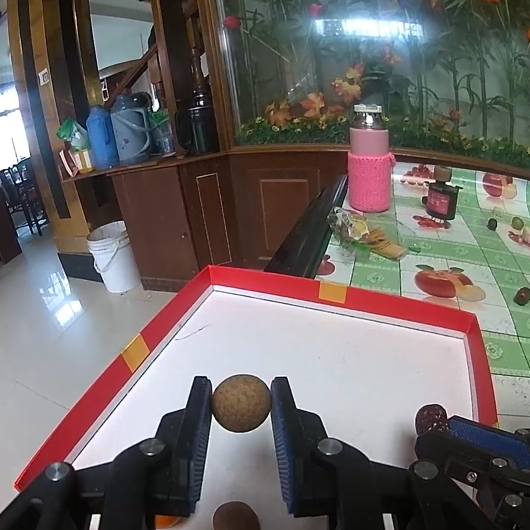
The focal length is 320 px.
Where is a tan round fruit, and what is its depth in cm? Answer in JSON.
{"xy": [242, 397], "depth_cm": 10.7}
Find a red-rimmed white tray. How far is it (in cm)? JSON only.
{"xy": [363, 358], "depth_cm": 23.4}
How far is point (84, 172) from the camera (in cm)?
155.4
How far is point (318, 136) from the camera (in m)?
1.23
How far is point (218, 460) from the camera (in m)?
0.18
